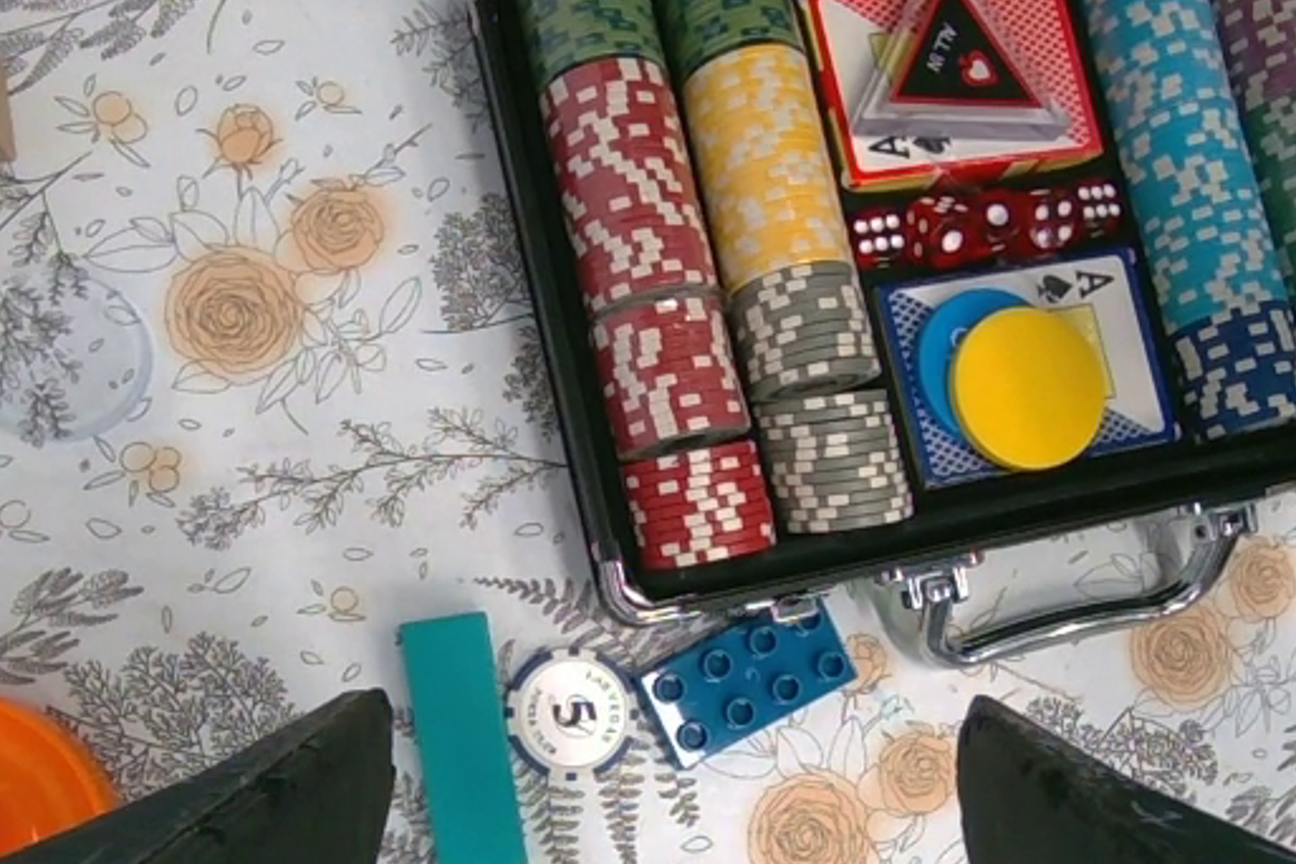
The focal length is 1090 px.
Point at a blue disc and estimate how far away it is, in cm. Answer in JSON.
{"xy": [971, 304], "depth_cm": 33.3}
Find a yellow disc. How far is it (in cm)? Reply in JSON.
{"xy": [1029, 380], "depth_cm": 32.8}
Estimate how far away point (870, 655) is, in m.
0.35
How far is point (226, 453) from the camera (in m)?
0.32
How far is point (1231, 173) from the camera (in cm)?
34.1
